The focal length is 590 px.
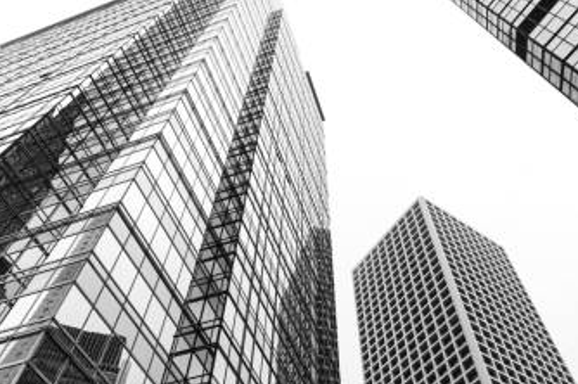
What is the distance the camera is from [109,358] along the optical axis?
20.1 m

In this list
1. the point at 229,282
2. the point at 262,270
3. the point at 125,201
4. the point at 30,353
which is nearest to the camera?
the point at 30,353

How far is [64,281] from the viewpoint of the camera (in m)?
20.1

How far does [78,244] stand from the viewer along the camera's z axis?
2239cm

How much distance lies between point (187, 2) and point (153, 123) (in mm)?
29612

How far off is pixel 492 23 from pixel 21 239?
42.3 meters

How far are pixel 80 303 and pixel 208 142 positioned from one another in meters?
19.5

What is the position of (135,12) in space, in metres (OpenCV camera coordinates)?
(-14.90, -17.34, 60.38)

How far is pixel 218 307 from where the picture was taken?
93.5 ft

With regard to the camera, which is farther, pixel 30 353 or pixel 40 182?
pixel 40 182

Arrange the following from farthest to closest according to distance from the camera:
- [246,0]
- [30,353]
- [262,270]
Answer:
1. [246,0]
2. [262,270]
3. [30,353]

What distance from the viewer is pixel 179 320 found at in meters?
25.9

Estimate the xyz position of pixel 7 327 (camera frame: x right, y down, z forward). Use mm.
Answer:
(-8796, 4284, 18732)

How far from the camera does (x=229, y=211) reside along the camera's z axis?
3703 cm

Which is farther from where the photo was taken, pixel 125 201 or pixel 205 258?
pixel 205 258

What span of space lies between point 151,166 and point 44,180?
5.00 metres

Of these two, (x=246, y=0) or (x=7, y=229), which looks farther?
(x=246, y=0)

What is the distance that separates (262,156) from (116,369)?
91.9 ft

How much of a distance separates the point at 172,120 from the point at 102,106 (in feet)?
18.1

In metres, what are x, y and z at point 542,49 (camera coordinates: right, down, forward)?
(16.64, -9.30, 39.14)

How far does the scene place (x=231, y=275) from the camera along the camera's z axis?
3106 cm

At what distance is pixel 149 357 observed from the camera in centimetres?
2237

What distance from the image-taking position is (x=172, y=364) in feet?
78.5
